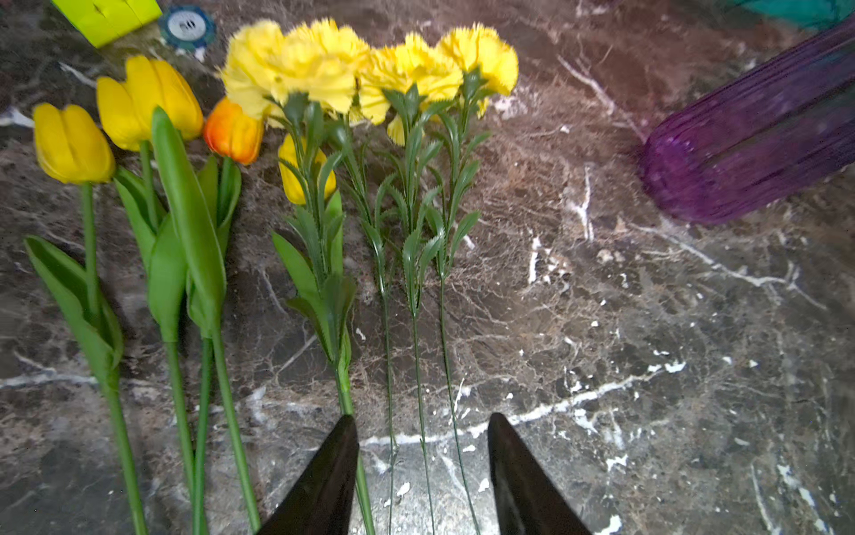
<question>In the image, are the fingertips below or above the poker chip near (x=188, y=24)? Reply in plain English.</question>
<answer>The fingertips appear below the poker chip near (x=188, y=24) in the image.</answer>
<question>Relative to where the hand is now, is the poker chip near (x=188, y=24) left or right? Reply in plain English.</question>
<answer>The poker chip near (x=188, y=24) lies to the gripper's left.</answer>
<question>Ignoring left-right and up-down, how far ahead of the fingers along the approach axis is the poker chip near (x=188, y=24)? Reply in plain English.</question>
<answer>The gripper's remaining advance to be level with the poker chip near (x=188, y=24) is 23.5 centimetres.</answer>
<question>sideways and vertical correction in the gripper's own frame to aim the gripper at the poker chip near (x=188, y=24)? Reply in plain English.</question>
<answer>The alignment correction needed for the poker chip near (x=188, y=24) in the tool frame is 18.8 centimetres left and 13.8 centimetres up.</answer>
